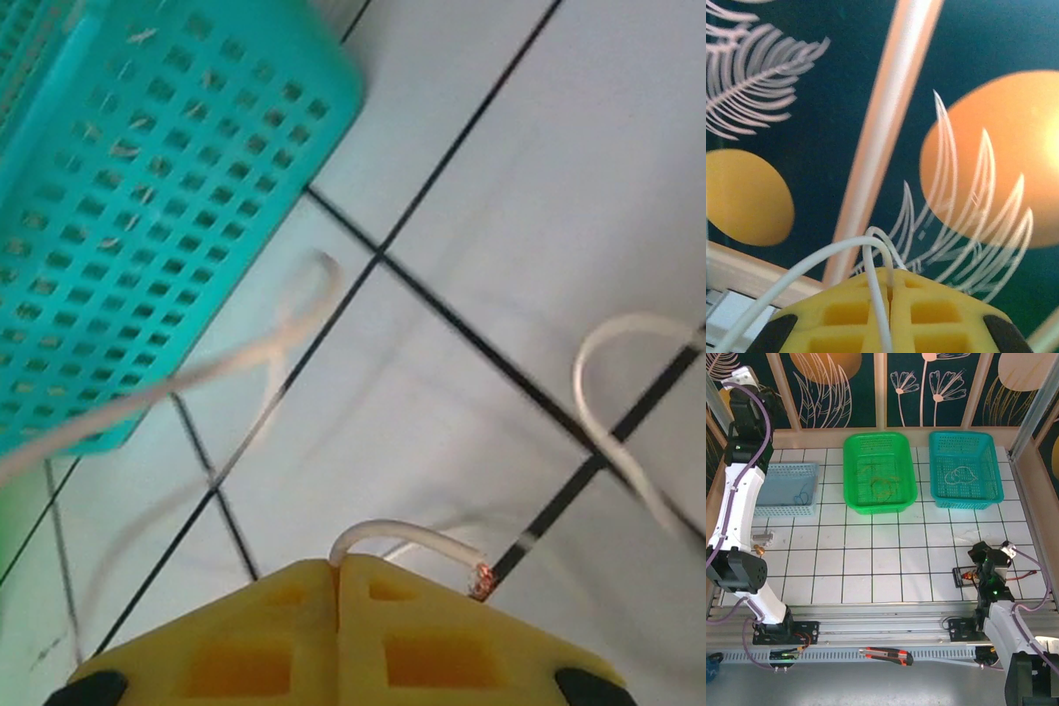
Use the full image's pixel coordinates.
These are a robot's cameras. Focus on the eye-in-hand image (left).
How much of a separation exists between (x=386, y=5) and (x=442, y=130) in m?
0.081

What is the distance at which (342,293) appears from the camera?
22.7 cm

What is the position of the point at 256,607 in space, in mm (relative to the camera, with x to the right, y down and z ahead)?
(-11, 28, 76)

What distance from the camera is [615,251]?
0.162 m

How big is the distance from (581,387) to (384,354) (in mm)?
64

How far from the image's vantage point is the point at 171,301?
25.7cm

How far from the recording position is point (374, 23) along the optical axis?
0.267m

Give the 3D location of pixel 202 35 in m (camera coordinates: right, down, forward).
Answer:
(-0.043, -0.091, 0.195)

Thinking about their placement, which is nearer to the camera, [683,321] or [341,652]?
[341,652]

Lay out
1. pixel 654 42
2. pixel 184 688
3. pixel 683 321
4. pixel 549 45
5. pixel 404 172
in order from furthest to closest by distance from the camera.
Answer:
pixel 404 172
pixel 549 45
pixel 654 42
pixel 683 321
pixel 184 688

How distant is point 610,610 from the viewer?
0.137m

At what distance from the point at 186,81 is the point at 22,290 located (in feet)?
0.271

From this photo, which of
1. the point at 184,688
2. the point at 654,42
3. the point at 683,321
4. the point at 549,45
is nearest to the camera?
the point at 184,688

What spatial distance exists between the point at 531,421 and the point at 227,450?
0.398ft

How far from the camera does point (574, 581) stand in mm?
144

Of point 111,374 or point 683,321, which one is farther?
point 111,374

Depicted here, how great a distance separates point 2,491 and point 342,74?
306 mm

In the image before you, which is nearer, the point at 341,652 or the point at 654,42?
the point at 341,652

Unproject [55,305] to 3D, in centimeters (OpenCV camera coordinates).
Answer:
(-9.9, -1.6, 22.5)

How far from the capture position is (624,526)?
14.0 cm

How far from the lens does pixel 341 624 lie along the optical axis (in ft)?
0.237

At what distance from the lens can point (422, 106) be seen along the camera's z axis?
229 millimetres

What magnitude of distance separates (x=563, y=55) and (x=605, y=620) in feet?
0.478
